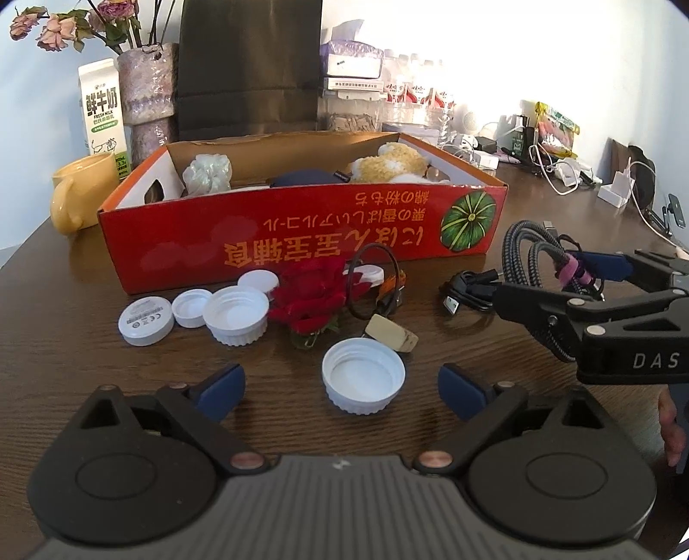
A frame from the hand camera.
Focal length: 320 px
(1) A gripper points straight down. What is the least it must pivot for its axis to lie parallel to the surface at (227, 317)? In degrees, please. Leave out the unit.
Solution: 89
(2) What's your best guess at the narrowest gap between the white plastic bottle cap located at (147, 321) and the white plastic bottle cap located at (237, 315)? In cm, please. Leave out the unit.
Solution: 2.4
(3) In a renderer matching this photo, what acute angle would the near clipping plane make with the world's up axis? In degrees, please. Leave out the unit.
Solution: 36
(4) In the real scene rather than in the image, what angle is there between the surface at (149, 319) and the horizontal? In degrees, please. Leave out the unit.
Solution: 2
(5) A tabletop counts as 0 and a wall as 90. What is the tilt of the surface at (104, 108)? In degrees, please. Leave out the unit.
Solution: 89
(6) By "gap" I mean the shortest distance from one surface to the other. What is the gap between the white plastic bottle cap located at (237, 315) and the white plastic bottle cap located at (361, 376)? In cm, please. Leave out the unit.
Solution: 4.3
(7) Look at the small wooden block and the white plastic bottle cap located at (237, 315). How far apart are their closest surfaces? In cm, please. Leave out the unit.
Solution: 5.7
